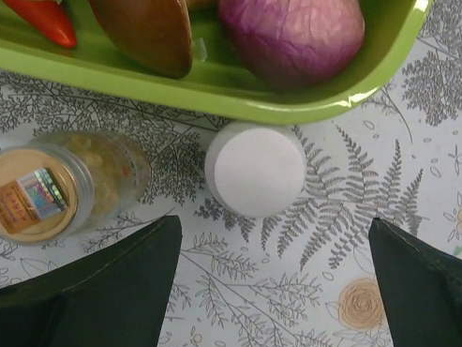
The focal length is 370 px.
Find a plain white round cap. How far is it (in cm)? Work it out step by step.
Pixel: (257, 168)
Edges: (204, 164), (304, 178)
Span in the image = sqrt((304 - 204)^2 + (178 - 164)^2) = 101 px
Actual span: about 4.5 cm
Distance = focal length * actual span / span in the image = 370 * 4.5 / 101 = 16.5 cm
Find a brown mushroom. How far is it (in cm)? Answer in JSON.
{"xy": [141, 7], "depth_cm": 16.0}
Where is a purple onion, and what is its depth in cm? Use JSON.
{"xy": [290, 21], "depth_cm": 15.9}
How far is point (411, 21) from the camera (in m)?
0.161
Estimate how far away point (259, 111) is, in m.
0.159
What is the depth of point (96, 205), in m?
0.158
